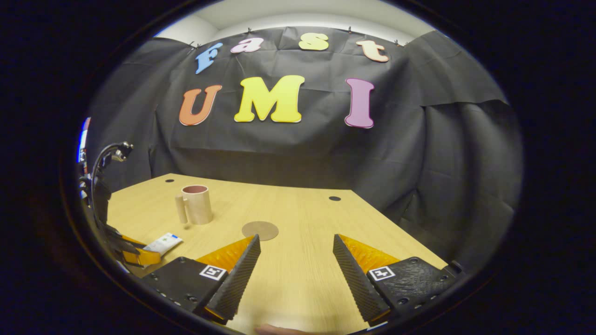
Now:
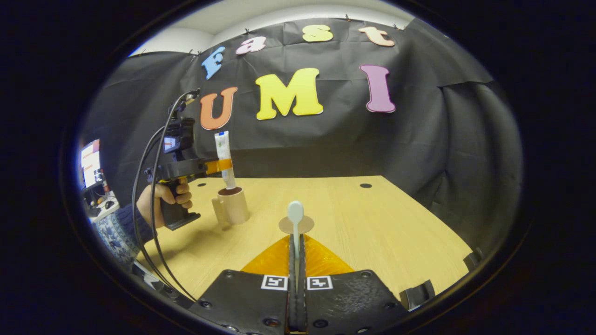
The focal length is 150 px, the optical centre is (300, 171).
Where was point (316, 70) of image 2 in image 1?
[302, 79]
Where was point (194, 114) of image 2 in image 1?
[175, 107]
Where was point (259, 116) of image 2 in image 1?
[236, 118]
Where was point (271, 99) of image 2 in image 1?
[251, 102]
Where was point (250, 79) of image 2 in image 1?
[236, 79]
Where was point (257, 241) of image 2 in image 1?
[218, 245]
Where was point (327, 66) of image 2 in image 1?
[314, 76]
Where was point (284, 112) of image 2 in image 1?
[262, 117]
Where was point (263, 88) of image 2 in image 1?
[246, 89]
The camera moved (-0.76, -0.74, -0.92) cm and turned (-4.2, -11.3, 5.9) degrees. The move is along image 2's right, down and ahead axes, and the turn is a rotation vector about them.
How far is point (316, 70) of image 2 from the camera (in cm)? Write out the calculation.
In image 1: (302, 79)
Lens distortion: too large to triangulate
Depth ≈ 63.7 cm
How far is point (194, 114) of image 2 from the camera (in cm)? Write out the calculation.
In image 1: (175, 107)
Lens distortion: too large to triangulate
Depth ≈ 82.8 cm
